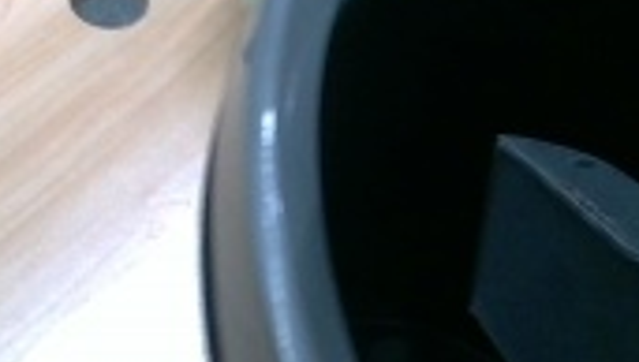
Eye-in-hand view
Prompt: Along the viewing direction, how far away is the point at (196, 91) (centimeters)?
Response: Maybe 47.3 centimeters.

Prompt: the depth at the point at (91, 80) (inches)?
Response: I'd say 18.0 inches.

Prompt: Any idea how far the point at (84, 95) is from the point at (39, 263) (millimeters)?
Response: Best guess: 109 millimeters.

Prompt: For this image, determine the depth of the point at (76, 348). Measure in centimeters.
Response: Approximately 37.5 centimeters.

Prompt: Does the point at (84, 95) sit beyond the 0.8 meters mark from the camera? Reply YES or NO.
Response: NO

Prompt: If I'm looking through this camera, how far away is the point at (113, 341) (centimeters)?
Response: Roughly 38.2 centimeters from the viewpoint.

